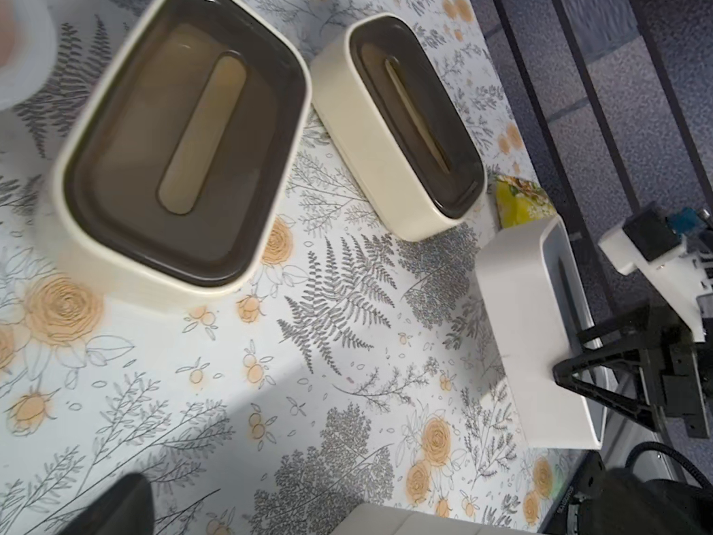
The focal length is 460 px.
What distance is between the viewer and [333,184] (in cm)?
42.8

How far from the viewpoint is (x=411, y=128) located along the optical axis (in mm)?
409

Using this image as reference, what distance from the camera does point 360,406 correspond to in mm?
396

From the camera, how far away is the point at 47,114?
28.8 centimetres

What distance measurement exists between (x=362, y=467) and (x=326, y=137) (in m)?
0.274

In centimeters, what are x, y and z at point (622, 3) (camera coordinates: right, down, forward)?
(37.6, -35.0, 61.2)

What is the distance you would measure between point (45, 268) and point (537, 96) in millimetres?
712

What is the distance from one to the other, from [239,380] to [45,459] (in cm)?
11.5

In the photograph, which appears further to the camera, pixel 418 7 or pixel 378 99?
pixel 418 7

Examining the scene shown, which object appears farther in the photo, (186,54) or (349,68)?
(349,68)

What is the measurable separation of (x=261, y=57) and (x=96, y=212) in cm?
15.7

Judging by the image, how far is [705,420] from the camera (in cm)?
31.0

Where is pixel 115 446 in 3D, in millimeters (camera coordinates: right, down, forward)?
(-139, 96, 279)

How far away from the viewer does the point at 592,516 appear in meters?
0.087

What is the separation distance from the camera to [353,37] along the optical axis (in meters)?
0.384

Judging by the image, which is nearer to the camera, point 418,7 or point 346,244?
point 346,244

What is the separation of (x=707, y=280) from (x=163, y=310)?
14.64 inches

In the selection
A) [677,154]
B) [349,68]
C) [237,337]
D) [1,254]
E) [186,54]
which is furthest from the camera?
[677,154]

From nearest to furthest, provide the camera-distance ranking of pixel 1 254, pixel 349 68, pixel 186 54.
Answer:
1. pixel 1 254
2. pixel 186 54
3. pixel 349 68

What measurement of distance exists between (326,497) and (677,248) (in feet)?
1.001

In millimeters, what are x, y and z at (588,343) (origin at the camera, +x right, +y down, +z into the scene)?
(207, 62, 410)

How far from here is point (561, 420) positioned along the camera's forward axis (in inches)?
15.62

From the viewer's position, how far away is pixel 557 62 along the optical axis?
2.273 feet
